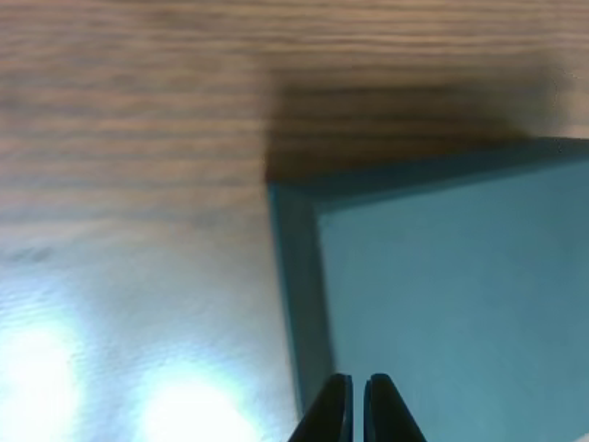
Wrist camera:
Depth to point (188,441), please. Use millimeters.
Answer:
Looks like 287mm.
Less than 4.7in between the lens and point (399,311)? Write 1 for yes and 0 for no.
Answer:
0
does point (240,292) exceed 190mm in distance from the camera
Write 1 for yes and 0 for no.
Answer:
1
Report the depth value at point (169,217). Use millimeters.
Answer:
Looks like 258mm.
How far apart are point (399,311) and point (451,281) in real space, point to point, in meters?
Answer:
About 0.031m.
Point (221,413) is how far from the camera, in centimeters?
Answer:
Estimated at 29.1cm.
